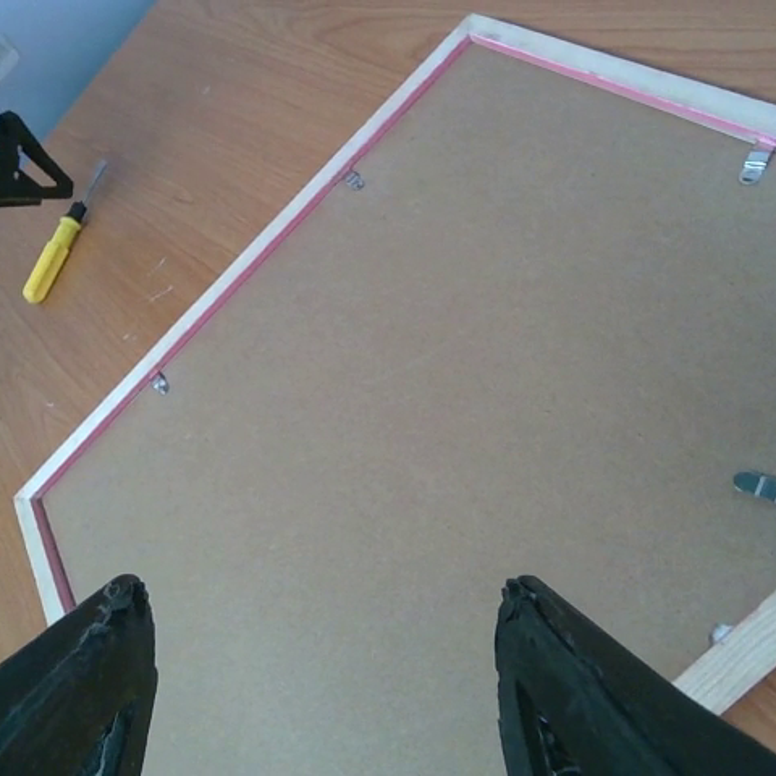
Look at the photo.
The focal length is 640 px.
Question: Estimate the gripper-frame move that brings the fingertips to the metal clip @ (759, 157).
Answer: 19.0 centimetres to the right; 3.4 centimetres up; 22.2 centimetres forward.

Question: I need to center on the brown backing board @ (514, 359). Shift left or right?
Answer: Right.

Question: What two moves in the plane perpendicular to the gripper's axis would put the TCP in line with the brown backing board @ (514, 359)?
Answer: 8.9 centimetres to the right; 5.4 centimetres down.

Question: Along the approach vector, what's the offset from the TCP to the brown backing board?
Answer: ~19.9 centimetres.

